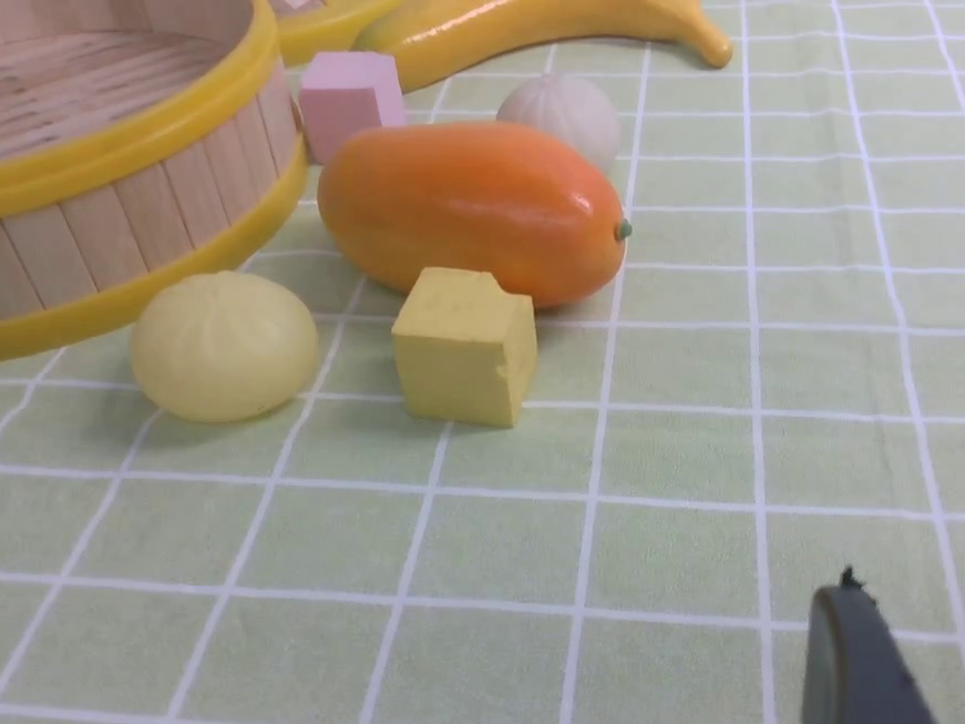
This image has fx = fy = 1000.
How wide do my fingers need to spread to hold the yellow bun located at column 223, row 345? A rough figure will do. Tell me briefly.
2 inches or so.
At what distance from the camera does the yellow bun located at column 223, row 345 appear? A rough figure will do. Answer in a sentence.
That's 12 inches.
